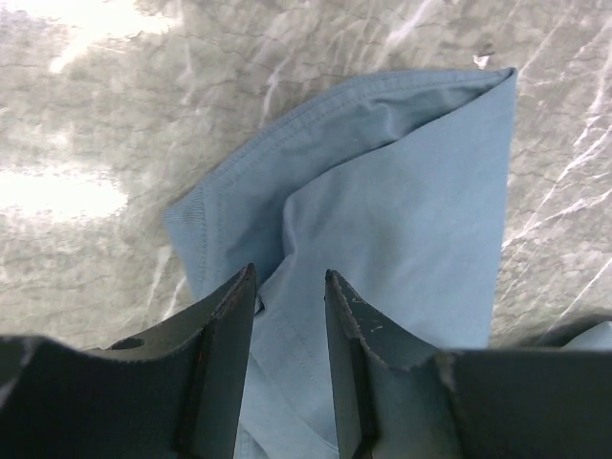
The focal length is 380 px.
Q: How far off is the surface at column 319, row 343 from the surface at column 448, row 335 in centimeters? No need to be exact. Write numbers in words.
A: nine centimetres
Q: Please verify whether the lens is less than 25 centimetres from the surface at column 448, row 210.
A: yep
Q: Please report the distance between the lens and the surface at column 63, row 250. In centimeters, please. No need to be exact. Write numbers in words.
A: seventeen centimetres
Q: Which of the two, the surface at column 467, row 306 or the surface at column 334, row 36, is further from the camera?
A: the surface at column 467, row 306
Q: I'd like to know the distance between the surface at column 334, row 36 and the surface at column 448, row 210. In centimeters, please. No need to be exact. Write numbers in words.
A: eleven centimetres
Q: At what distance from the camera does the surface at column 319, row 343 appear in centimeters? No need to be exact. Write numbers in words.
A: twenty centimetres
